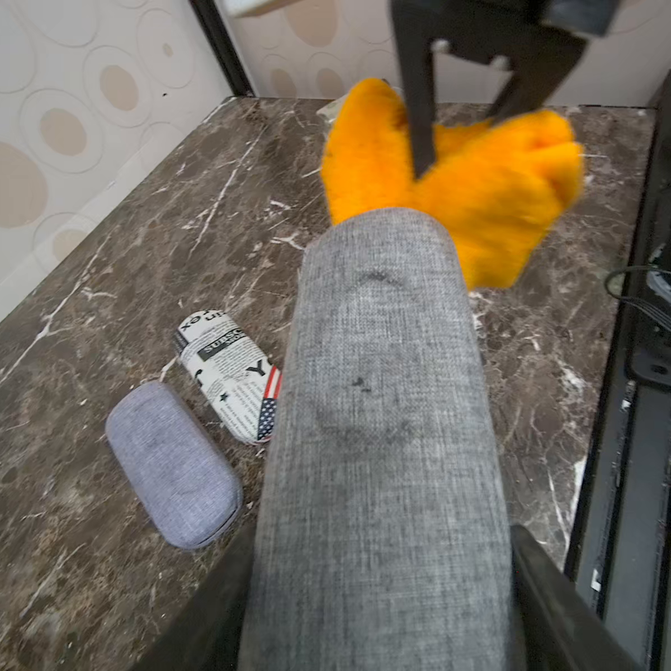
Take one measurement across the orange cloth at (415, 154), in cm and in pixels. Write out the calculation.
Actual span ~ 10.6 cm
Endpoints: (337, 118), (554, 220)
Apparent span = sqrt((554 - 337)**2 + (220 - 118)**2) = 240 px
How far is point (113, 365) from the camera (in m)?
0.417
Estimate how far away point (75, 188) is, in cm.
58.3
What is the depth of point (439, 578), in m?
0.075
